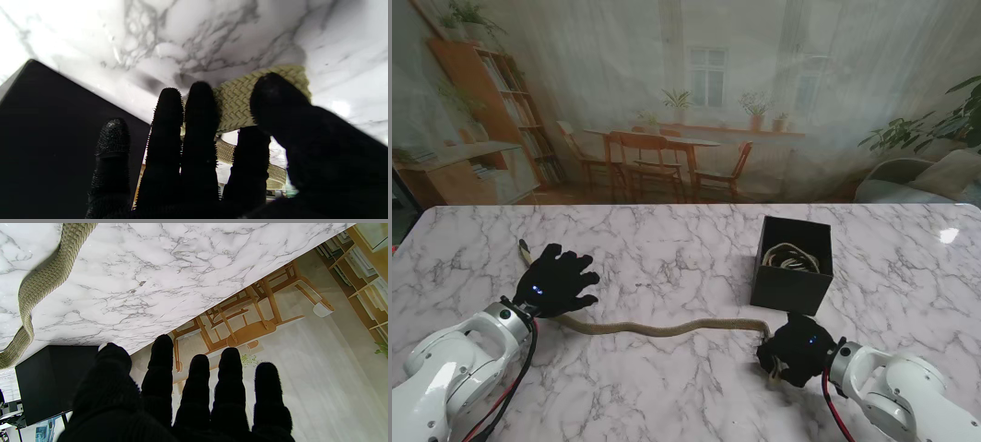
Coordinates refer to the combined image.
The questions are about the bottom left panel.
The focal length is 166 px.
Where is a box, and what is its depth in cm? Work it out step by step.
Location: (51, 378)
Edges: (54, 345), (67, 412)
Size in the image = √((67 − 54)² + (412 − 345)²) = 68 px
Physical size ≈ 14.8 cm
Distance from the camera = focal length × physical size ÷ size in the image = 166 × 14.8 ÷ 68 = 36.1 cm
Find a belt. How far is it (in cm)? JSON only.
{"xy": [39, 284], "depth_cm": 19.1}
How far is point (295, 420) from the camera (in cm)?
51.7
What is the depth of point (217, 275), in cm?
33.5
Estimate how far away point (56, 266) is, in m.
0.18
